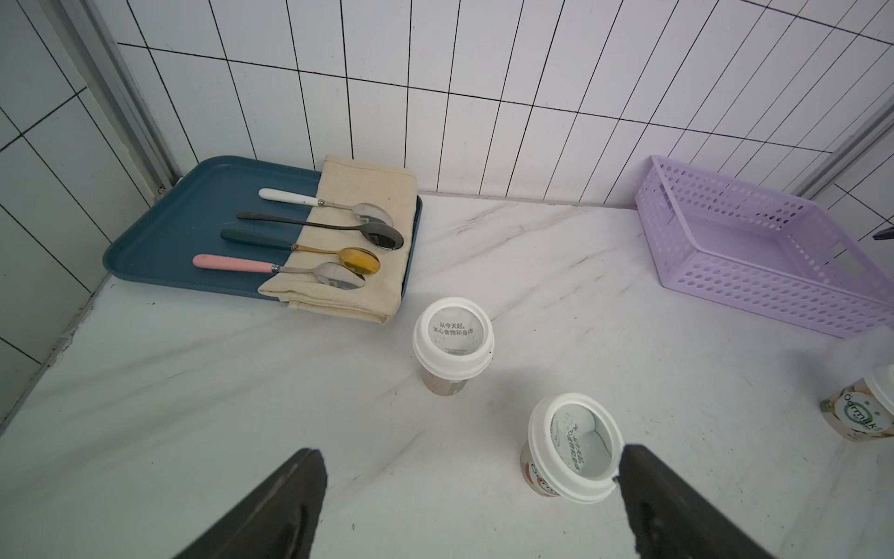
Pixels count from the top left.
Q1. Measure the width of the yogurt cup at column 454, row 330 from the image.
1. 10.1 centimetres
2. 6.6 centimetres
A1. 2. 6.6 centimetres

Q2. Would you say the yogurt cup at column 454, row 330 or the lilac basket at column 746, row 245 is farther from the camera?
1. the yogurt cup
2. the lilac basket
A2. 2. the lilac basket

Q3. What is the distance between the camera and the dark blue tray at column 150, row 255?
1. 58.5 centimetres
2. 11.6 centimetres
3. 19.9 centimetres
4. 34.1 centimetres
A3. 4. 34.1 centimetres

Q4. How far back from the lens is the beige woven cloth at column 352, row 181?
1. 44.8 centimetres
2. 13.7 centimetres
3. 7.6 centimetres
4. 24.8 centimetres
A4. 1. 44.8 centimetres

